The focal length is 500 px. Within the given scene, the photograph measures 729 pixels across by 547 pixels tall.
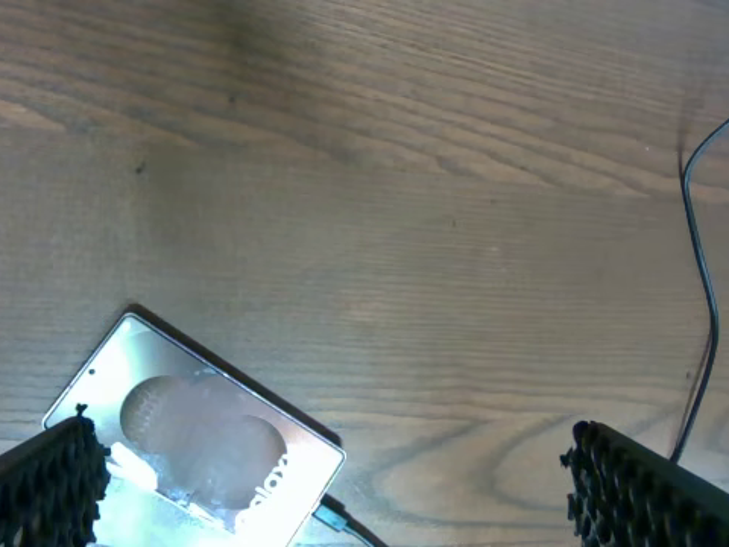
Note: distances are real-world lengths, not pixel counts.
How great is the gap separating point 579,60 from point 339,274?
279 millimetres

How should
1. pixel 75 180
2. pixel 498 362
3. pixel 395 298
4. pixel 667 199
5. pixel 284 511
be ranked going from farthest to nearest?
pixel 667 199, pixel 498 362, pixel 395 298, pixel 284 511, pixel 75 180

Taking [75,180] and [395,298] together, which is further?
[395,298]

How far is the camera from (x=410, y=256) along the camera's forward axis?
352 mm

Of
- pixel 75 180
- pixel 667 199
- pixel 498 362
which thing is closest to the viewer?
pixel 75 180

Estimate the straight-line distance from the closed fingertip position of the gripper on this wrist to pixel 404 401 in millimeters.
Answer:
258

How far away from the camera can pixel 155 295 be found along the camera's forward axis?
29.1cm

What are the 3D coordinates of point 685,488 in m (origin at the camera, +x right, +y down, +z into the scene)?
(0.045, 0.030, 0.071)

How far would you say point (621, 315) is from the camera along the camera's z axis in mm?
418

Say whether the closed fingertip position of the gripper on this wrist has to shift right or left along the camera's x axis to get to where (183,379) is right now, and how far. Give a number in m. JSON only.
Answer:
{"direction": "left", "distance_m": 0.103}

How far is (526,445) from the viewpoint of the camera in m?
0.377

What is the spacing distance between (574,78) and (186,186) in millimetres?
325

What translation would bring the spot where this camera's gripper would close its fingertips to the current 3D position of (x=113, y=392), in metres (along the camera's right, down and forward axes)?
(-0.138, 0.034, 0.178)

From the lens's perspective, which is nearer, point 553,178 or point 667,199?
point 553,178

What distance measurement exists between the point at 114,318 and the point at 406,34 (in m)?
0.278

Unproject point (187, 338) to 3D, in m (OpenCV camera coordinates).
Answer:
(-0.108, 0.039, 0.296)

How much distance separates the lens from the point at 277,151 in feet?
1.056

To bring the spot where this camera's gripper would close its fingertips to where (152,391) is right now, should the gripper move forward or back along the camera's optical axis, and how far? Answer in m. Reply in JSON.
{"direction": "forward", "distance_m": 0.185}

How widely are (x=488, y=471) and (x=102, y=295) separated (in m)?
0.289

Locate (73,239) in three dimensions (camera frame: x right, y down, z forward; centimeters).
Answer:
(-16.7, -2.0, 27.6)

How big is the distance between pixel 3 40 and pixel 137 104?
0.248ft

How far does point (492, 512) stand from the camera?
364mm

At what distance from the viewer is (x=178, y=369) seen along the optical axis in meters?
0.285

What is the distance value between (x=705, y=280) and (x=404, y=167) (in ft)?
1.015

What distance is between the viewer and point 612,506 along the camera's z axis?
8.8 cm

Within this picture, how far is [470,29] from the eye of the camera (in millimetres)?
379

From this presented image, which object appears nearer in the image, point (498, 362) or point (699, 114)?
point (498, 362)
